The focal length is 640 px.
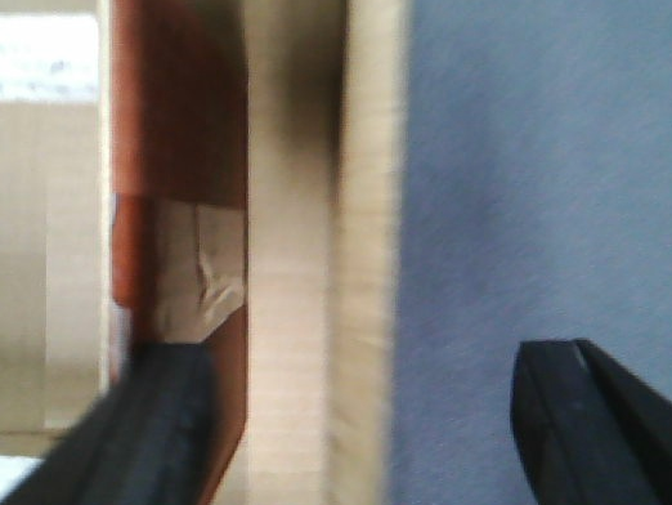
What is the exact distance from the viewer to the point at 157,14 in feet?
0.477

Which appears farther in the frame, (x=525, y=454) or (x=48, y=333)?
(x=48, y=333)

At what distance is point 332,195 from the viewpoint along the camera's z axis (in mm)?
279

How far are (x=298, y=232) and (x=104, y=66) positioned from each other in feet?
0.514

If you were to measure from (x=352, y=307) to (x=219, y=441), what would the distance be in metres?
0.114

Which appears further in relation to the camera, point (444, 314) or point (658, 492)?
point (444, 314)

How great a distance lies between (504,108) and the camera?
0.284 m

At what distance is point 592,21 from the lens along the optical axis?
0.929 ft

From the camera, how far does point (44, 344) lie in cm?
28.4

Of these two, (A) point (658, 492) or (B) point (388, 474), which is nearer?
(A) point (658, 492)

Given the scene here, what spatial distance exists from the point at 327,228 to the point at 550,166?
10.5 centimetres

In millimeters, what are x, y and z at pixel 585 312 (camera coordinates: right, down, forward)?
(111, 27, 280)

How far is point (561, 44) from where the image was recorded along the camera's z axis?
284 millimetres

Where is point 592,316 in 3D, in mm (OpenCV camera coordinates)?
(114, 28, 280)

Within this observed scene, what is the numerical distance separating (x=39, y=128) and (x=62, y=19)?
0.053 m

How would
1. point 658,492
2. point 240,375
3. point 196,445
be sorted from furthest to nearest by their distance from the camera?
point 240,375 → point 196,445 → point 658,492

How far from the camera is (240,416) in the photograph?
0.853 feet

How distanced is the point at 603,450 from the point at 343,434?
1.82 inches

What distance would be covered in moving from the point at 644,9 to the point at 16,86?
0.920 ft

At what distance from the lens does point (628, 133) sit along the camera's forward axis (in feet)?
0.926

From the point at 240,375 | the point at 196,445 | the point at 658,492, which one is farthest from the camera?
the point at 240,375

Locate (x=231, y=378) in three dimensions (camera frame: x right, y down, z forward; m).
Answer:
(-0.038, 0.046, 0.238)

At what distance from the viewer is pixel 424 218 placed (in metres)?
0.284
